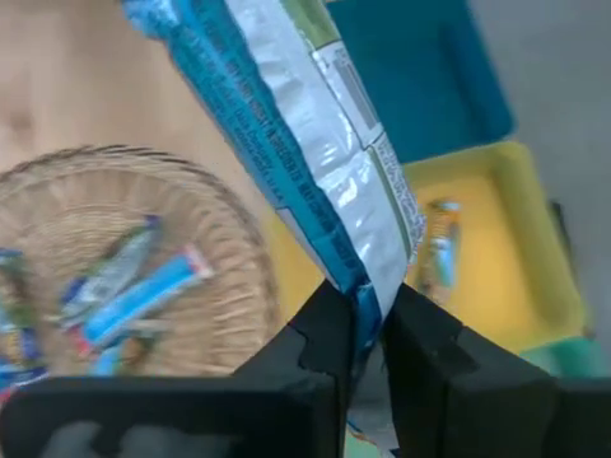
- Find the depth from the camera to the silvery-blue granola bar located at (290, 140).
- About 70 millimetres from the camera.
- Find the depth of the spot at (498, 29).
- About 1467 millimetres from the camera.
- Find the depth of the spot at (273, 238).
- About 443 millimetres from the camera.
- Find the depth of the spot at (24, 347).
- About 402 millimetres from the camera.
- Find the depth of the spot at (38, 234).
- About 434 millimetres from the camera.
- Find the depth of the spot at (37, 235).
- About 434 millimetres from the camera.
